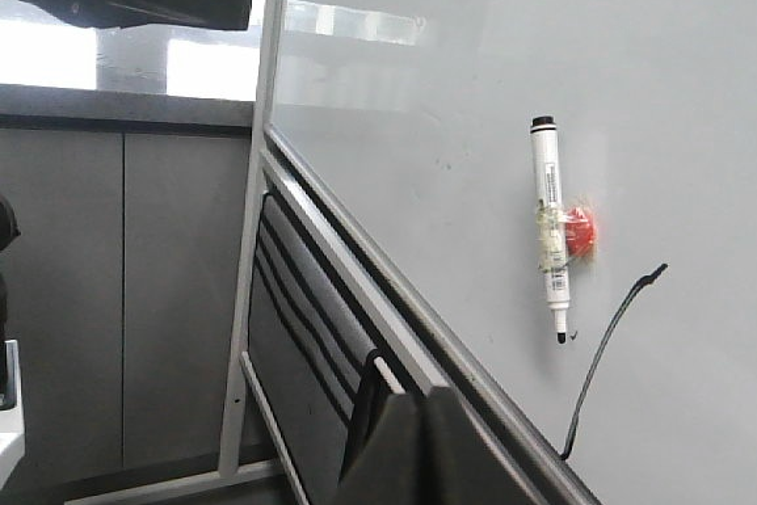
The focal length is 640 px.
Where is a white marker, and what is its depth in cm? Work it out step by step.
Location: (543, 130)
Opposite edges: (543, 117), (560, 343)
Size in the image = √((560 − 543)² + (343 − 117)²) = 227 px
Real size ≈ 13.9 cm
Distance = focal length × real size ÷ size in the image = 640 × 13.9 ÷ 227 = 39.2 cm
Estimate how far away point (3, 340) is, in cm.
48.7
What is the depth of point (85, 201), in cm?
95.9
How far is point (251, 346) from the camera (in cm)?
110.4
